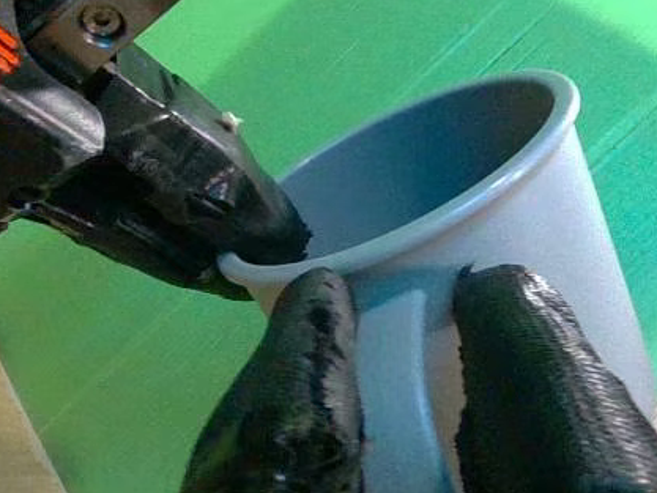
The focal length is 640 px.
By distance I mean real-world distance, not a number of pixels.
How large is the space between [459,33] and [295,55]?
0.272 ft

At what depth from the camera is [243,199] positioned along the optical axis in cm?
13.1

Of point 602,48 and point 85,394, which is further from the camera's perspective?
point 85,394

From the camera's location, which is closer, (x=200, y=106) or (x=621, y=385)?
(x=621, y=385)

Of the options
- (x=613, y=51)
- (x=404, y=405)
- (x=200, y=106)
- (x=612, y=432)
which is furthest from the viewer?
(x=613, y=51)

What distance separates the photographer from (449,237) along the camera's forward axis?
0.097m

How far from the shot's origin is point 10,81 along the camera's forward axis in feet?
0.299

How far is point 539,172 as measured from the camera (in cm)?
10.4

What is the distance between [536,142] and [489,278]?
30mm

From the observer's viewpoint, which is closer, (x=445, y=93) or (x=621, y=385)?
(x=621, y=385)

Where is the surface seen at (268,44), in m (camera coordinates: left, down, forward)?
(0.031, -0.104, 0.327)

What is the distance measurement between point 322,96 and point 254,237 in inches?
7.20

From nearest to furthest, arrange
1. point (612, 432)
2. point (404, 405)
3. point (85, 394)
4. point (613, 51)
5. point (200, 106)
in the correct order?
point (612, 432)
point (404, 405)
point (200, 106)
point (613, 51)
point (85, 394)

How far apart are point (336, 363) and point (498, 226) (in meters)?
0.040

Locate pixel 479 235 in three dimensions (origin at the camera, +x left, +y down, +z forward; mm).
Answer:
(-24, -2, 99)

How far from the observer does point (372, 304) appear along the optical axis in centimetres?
10.0

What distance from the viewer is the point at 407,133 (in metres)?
0.179

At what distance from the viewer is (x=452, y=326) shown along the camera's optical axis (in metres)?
0.100

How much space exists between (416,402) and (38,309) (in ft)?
0.980

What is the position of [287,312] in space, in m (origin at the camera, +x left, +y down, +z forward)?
(0.005, 0.009, 0.085)

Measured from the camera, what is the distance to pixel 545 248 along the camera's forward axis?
0.107 meters

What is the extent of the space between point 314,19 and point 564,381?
11.33 inches

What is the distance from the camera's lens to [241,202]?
13.1cm
